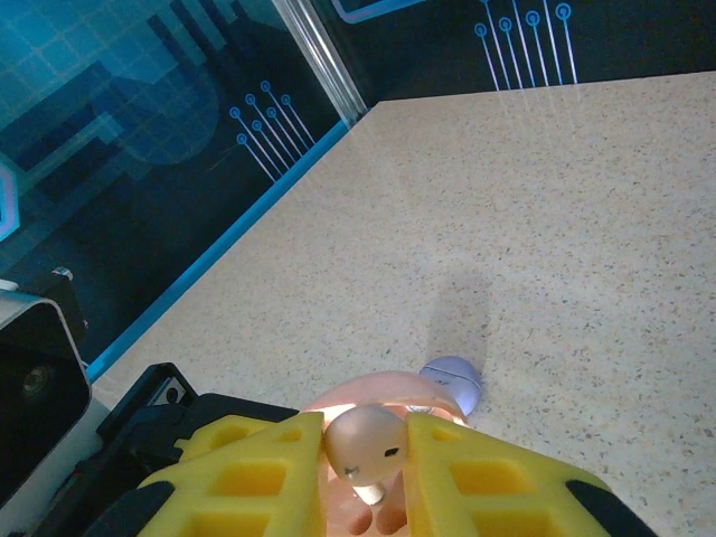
Point (332,355) sits 42 cm from the camera.
The nearer to the camera, of point (446,260) and point (181,121), is point (446,260).
Ranking point (663,120) and point (302,173) by depth, the farther comes out as point (302,173).
Looking through the camera, point (369,413) is about 8 cm away.
From the lens, point (554,134) is about 48 cm away.
